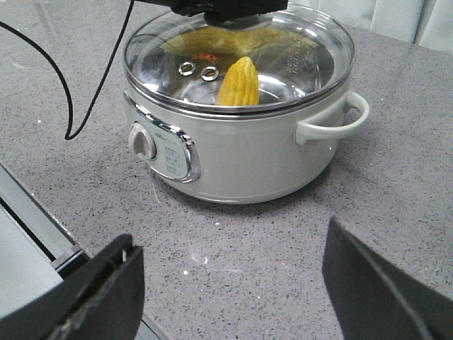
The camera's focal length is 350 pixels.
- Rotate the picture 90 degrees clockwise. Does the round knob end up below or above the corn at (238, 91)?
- above
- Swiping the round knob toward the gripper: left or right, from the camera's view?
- right
